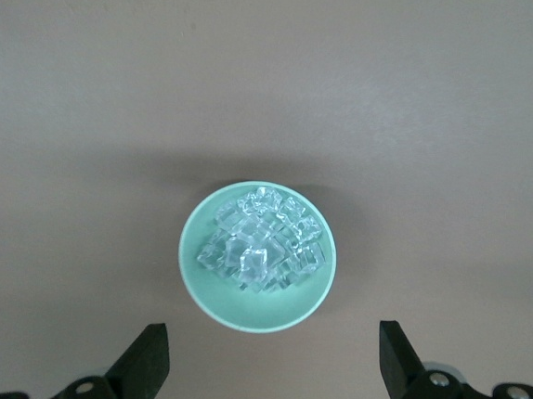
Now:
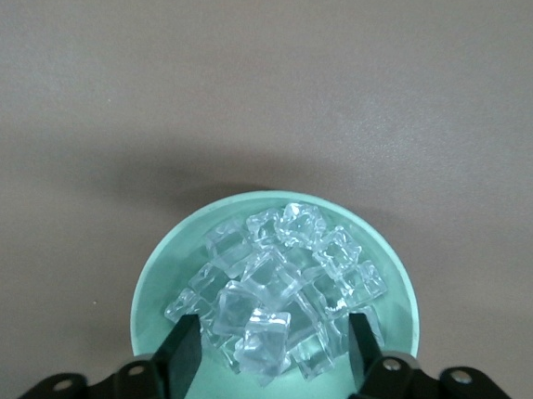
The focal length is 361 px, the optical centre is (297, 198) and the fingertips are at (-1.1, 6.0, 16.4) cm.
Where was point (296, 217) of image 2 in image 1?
[263, 195]
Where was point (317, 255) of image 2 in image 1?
[278, 215]
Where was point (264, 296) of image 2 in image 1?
[251, 242]
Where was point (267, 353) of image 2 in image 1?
[256, 271]
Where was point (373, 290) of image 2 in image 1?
[314, 232]
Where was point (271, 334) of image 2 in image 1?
[255, 259]
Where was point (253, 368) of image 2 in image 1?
[248, 281]
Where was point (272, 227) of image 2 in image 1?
[251, 202]
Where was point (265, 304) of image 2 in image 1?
[252, 246]
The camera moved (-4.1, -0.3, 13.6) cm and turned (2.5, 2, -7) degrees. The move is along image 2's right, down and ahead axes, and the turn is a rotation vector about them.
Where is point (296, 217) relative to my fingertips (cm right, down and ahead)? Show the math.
Same point in image 1: (263, 195)
Lens distortion: small
Without the rotation = (263, 195) rotated by (-2.5, -2, 7) degrees = (250, 206)
Disparity in x = 250 - 296 = -46 px
Pixels from centre = 250 - 297 = -47 px
Depth = (focal length * move right - pixels from centre * move ahead) / disparity = (361 * (-4.1) - (-47) * 13.6) / (-46) = (-1480.1 - (-639.2)) / (-46) = -840.9 / (-46) = 18.3 cm
Right of the camera = (x - centre x) * depth / focal length = (296 - 297) * 18.3 / 361 = -0.1 cm
Down from the camera = (y - centre y) * depth / focal length = (217 - 198) * 18.3 / 361 = 1.0 cm
Offset = (right, down, depth) - fingertips = (-0.1, 1.0, 18.3) - (-1.1, 6.0, 16.4) = (1.0, -5.0, 1.9) cm
Between the fingers? no
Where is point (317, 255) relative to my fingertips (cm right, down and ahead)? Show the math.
Same point in image 1: (278, 215)
Lens distortion: small
Without the rotation = (278, 215) rotated by (-2.5, -2, 7) degrees = (262, 228)
Disparity in x = 262 - 317 = -55 px
Pixels from centre = 262 - 297 = -35 px
Depth = (focal length * move right - pixels from centre * move ahead) / disparity = (361 * (-4.1) - (-35) * 13.6) / (-55) = (-1480.1 - (-476)) / (-55) = -1004.1 / (-55) = 18.3 cm
Right of the camera = (x - centre x) * depth / focal length = (317 - 297) * 18.3 / 361 = 1.0 cm
Down from the camera = (y - centre y) * depth / focal length = (255 - 198) * 18.3 / 361 = 2.9 cm
Offset = (right, down, depth) - fingertips = (1.0, 2.9, 18.3) - (-1.1, 6.0, 16.4) = (2.1, -3.1, 1.9) cm
Between the fingers? no
